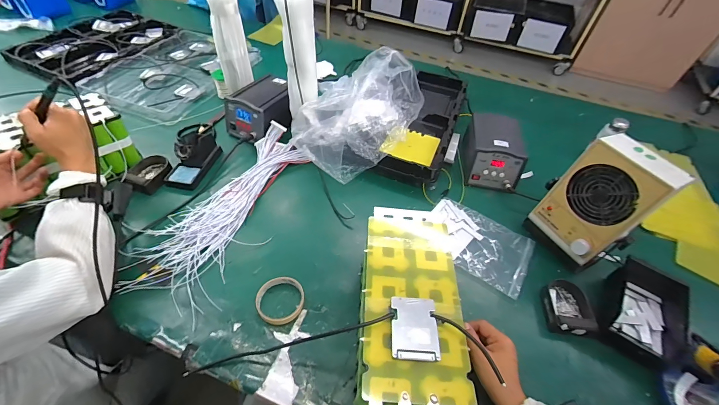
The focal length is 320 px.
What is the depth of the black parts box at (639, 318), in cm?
60.3
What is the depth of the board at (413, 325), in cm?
42.5
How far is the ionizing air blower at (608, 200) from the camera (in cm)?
63.6
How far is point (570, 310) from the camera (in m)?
0.599
